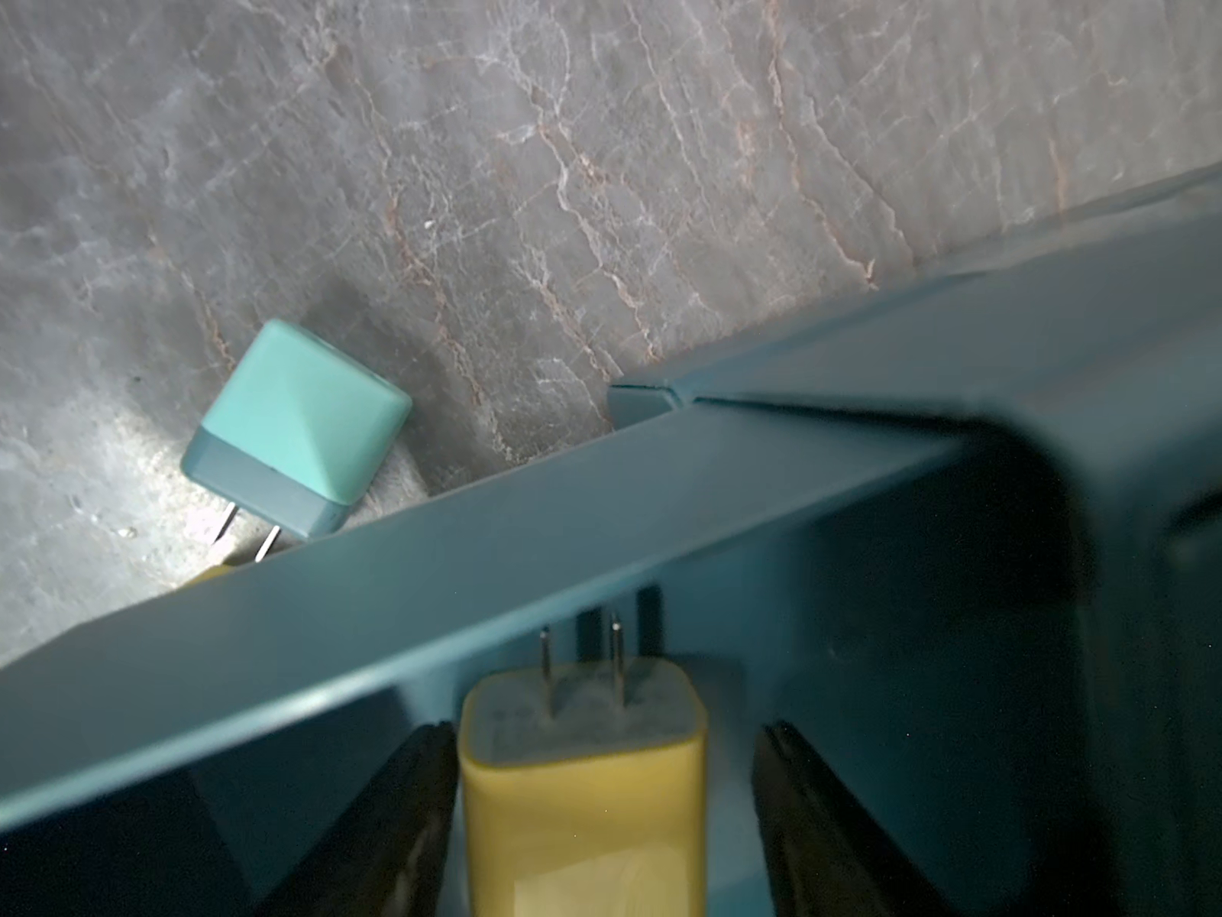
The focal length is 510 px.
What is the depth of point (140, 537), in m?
0.156
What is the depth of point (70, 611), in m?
0.155
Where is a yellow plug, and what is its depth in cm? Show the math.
Position in the image: (581, 750)
Edges: (461, 768), (704, 768)
Apparent size = 704 - 461 = 243 px
Physical size ~ 3.9 cm
Depth = focal length * physical size / apparent size = 510 * 3.9 / 243 = 8.2 cm
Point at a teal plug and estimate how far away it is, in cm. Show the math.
Position in the image: (301, 425)
Edges: (250, 511), (344, 354)
Apparent size = sqrt((344 - 250)**2 + (511 - 354)**2) = 183 px
Physical size ~ 4.6 cm
Depth = focal length * physical size / apparent size = 510 * 4.6 / 183 = 12.8 cm
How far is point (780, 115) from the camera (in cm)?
17.9
